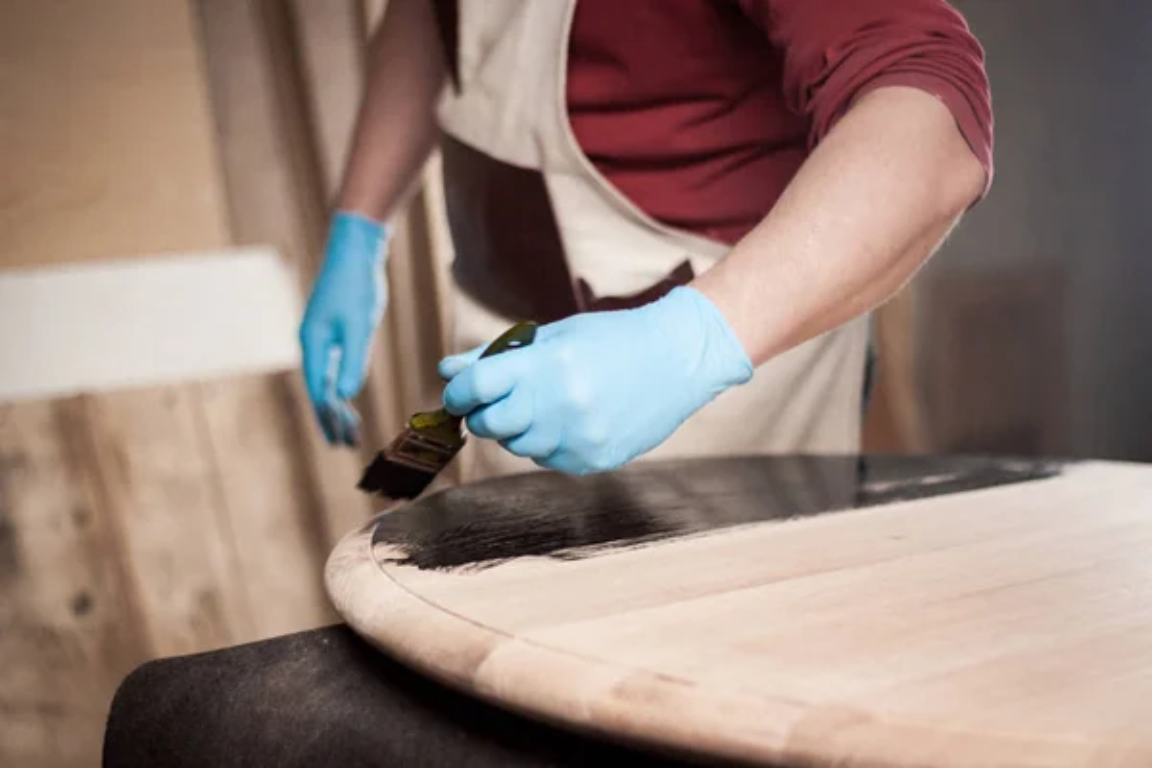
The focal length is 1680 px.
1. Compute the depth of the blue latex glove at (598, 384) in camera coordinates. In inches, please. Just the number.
35.4
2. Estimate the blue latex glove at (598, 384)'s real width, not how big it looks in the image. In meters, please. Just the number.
0.083
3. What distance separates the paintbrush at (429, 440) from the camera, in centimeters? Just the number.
93.9
